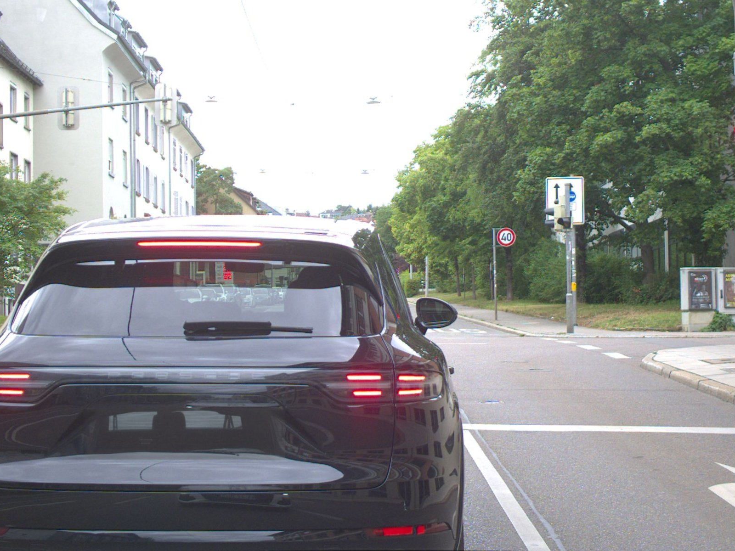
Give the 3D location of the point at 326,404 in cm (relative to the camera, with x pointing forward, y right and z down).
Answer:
(534, -14, 44)

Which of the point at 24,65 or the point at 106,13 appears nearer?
the point at 24,65

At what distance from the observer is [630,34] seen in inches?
1712

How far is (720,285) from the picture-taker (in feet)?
120

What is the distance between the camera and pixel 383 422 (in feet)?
17.7

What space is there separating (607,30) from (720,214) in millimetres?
6711

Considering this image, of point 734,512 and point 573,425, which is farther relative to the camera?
point 573,425

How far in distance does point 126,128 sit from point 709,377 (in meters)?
54.7

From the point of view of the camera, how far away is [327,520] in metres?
5.27

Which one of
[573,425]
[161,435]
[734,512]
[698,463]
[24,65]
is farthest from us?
[24,65]

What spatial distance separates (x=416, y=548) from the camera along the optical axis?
17.6 ft

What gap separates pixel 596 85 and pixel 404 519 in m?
39.1

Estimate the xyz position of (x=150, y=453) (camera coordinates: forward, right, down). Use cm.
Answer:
(528, -72, 59)

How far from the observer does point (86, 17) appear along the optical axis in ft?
225

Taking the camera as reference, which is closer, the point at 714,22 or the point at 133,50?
the point at 714,22

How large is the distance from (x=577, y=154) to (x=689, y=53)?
13.2 feet

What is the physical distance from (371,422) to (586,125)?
39306 mm

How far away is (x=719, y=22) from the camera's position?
43867mm

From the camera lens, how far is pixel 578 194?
41.3 metres

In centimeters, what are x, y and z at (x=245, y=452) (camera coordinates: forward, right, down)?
(529, -41, 59)

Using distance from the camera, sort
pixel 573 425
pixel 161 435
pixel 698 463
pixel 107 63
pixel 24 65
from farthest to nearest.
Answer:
1. pixel 107 63
2. pixel 24 65
3. pixel 573 425
4. pixel 698 463
5. pixel 161 435

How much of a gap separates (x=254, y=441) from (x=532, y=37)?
161 feet

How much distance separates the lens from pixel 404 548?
5.36 meters
